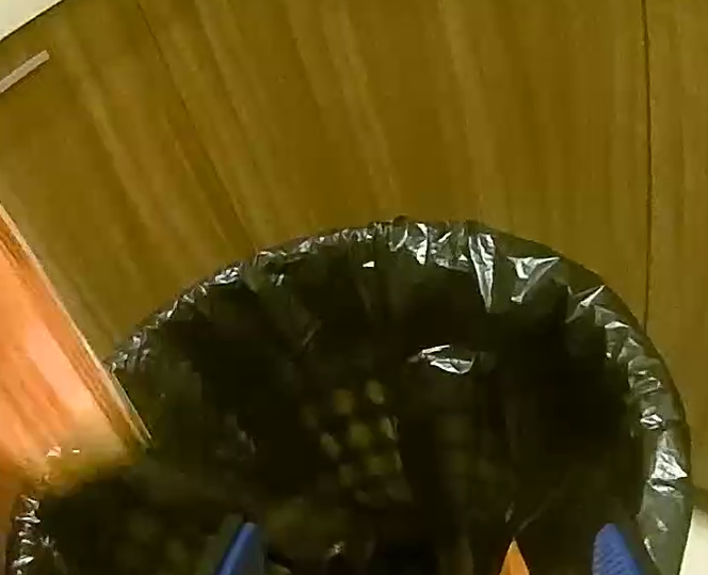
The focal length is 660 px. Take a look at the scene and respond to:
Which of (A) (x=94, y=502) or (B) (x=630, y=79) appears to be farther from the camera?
(B) (x=630, y=79)

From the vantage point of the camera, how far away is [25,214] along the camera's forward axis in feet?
2.11

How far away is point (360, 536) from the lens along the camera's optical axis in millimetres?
365

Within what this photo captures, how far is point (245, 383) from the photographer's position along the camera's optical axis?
33.9cm

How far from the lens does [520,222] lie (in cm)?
63.0

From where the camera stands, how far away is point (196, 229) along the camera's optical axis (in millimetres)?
834

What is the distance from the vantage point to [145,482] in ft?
1.02

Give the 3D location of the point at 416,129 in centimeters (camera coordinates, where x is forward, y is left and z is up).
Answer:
(63.6, -5.9, 15.7)

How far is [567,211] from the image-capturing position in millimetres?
580

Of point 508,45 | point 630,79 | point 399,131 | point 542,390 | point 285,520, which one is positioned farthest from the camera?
point 399,131

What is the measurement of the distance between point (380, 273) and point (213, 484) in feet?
0.47

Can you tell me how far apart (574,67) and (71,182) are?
526 millimetres

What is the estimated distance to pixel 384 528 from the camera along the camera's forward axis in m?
0.37

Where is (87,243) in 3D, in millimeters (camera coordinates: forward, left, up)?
(715, 308, 57)

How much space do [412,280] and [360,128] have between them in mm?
418

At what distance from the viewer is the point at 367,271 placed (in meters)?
0.32

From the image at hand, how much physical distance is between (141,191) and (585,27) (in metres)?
0.53

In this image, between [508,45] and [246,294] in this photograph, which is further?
[508,45]

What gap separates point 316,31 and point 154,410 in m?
0.45

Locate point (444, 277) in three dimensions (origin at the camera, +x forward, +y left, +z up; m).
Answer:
(0.292, -0.040, 0.005)

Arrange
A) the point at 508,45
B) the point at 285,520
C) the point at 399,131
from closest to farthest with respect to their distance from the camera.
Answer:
the point at 285,520 → the point at 508,45 → the point at 399,131

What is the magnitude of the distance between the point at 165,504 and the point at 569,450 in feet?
0.67

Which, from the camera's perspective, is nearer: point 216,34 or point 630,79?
point 630,79
